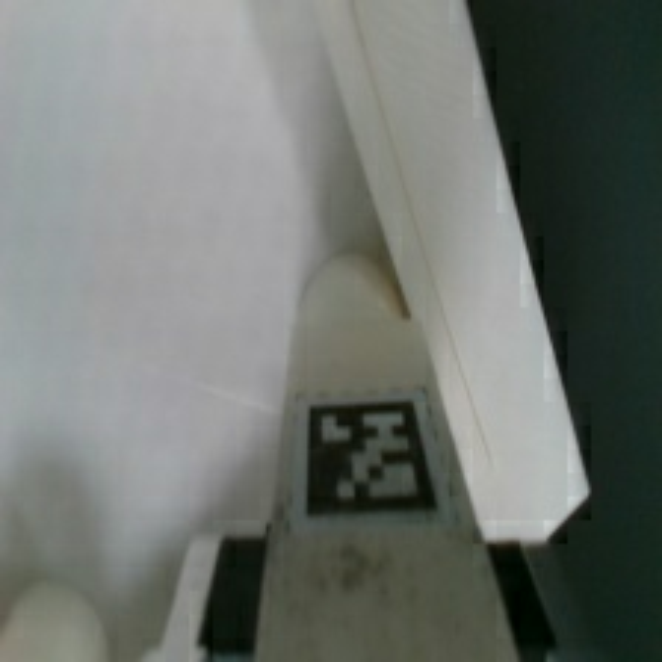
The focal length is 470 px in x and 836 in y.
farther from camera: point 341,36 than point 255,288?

No

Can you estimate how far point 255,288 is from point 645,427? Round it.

Between point 645,427 and point 255,288, the distance is 13 cm.

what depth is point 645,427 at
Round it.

The distance between the lens and point 645,427 is 15 cm.

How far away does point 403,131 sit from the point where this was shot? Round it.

From where the picture was taken, point 403,131 is about 10 cm away.

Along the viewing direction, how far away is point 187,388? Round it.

Looking through the camera, point 187,388 is about 14 cm away.

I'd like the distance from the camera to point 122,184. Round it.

By my estimate, point 122,184 is 13 cm from the camera.

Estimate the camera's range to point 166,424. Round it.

The depth of point 166,424 is 14 cm.

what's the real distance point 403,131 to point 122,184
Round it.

The estimated distance from point 122,184 to point 403,131 is 8 cm.

